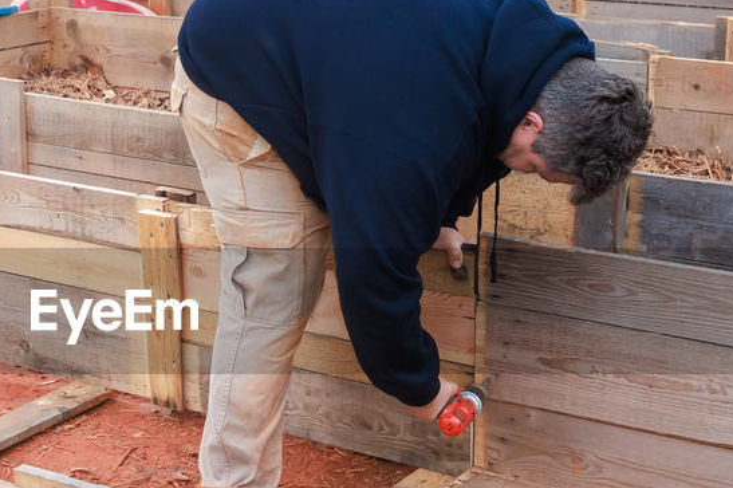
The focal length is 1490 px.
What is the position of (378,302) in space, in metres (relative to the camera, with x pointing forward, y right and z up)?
(3.70, 0.03, -0.15)

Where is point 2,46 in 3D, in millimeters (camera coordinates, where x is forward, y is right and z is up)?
(8627, -2136, 1160)

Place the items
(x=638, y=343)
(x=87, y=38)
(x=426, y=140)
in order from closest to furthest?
(x=426, y=140), (x=638, y=343), (x=87, y=38)

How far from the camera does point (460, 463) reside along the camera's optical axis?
4.94 meters

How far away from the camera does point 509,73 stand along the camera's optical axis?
3.66 meters

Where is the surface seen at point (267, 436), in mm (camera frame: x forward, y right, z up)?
(4395, -295, -573)

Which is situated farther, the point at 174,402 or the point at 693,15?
the point at 693,15

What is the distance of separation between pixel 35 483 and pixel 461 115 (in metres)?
1.33

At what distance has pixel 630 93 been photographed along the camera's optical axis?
12.2ft

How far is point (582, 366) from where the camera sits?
454cm

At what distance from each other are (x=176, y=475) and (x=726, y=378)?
6.04ft

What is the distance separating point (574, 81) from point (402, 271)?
2.04ft

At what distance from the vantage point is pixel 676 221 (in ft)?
17.3

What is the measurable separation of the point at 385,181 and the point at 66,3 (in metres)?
6.07

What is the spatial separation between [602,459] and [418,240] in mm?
1272

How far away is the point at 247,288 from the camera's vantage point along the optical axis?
429 cm

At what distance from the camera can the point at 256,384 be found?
431 centimetres

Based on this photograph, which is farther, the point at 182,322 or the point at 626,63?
the point at 626,63

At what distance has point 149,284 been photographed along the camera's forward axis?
530cm

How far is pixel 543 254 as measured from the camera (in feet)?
14.9

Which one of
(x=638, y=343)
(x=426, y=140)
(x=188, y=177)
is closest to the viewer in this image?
(x=426, y=140)

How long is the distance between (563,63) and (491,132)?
0.24 m

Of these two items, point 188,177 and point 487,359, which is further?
point 188,177
